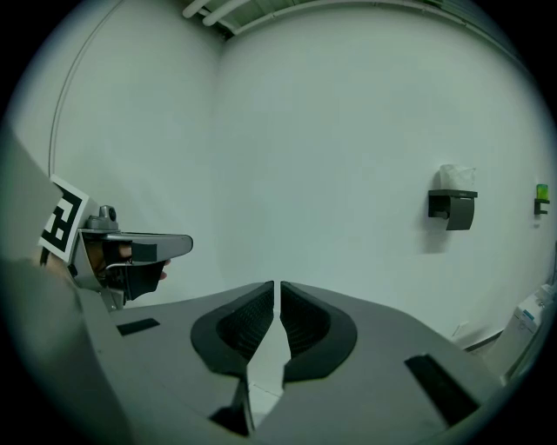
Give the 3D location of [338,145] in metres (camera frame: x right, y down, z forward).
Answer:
(0.224, -0.280, 0.439)

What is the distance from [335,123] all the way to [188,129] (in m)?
0.695

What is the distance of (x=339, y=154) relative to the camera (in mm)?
442

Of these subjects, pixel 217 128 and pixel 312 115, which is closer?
pixel 312 115

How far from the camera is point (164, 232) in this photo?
17.88 inches

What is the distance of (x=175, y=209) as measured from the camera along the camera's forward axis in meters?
0.503

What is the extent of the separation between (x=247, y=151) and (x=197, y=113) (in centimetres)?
40.0

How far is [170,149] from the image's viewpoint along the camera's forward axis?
451mm

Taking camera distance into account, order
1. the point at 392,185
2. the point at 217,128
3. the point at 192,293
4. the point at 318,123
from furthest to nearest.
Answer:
1. the point at 217,128
2. the point at 192,293
3. the point at 318,123
4. the point at 392,185

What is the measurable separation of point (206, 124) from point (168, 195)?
1.561ft

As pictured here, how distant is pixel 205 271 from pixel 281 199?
0.568 meters

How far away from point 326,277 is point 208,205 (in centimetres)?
70.6

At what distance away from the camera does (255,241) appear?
64.3 cm

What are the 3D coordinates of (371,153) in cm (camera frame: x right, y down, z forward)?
(33.7, -24.1, 39.6)

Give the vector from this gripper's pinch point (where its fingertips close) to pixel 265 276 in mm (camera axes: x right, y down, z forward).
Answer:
(-67, 250, 548)

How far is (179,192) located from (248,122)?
475mm

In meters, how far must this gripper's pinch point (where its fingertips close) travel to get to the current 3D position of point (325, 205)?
0.442

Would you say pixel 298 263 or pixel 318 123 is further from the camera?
pixel 298 263

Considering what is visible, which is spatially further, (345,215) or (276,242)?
(276,242)

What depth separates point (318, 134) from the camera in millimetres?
458

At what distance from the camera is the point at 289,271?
59.5 cm

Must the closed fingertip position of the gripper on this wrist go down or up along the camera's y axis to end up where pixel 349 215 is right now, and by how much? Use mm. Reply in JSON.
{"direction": "up", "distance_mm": 68}

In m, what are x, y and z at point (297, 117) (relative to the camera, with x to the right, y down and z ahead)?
(0.077, -0.432, 0.478)

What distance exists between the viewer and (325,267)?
0.525m

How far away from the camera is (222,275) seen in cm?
79.3

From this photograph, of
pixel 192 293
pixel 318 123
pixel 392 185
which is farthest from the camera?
pixel 192 293

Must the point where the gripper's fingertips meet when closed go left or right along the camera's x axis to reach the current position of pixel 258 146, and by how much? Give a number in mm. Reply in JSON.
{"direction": "left", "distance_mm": 92}
